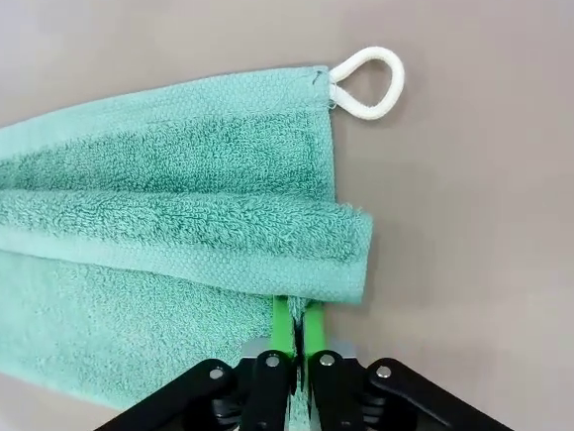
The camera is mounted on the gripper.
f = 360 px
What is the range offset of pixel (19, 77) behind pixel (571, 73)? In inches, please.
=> 1.5 inches
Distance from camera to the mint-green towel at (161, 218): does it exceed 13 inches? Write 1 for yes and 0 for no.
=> 0
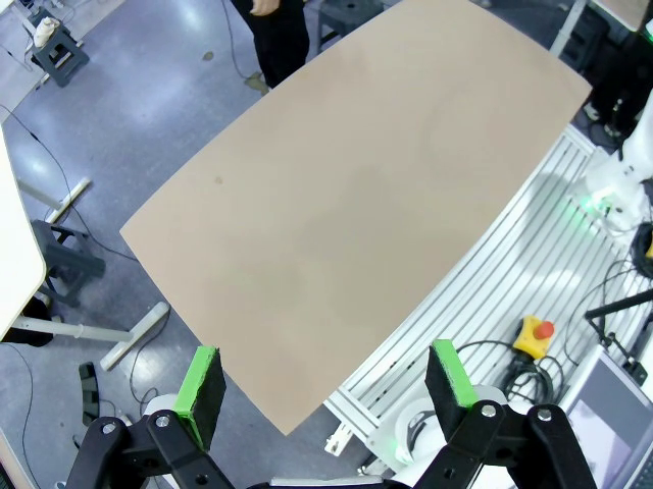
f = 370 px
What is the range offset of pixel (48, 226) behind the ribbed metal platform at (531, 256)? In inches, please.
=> 25.5 inches
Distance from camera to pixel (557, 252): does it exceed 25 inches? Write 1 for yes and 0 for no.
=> 1
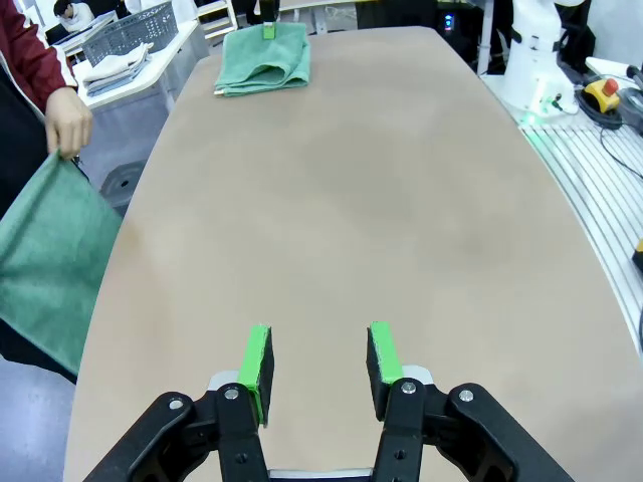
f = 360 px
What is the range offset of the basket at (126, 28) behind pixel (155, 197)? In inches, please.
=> 15.2 inches
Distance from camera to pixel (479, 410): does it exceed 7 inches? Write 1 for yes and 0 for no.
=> 0
